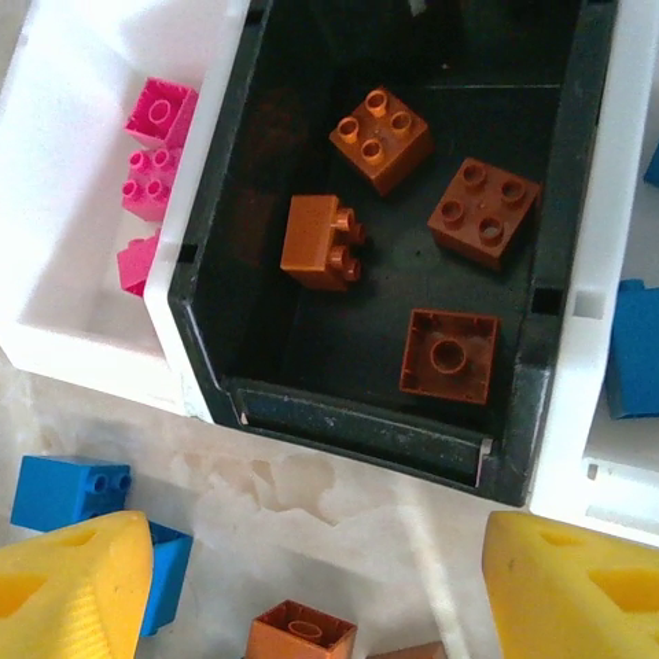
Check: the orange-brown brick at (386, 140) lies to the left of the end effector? nope
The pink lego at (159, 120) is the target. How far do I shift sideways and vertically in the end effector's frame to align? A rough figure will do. 8 cm left, 5 cm up
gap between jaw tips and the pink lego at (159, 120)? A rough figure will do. 25 cm
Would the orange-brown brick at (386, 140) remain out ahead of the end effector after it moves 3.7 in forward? yep
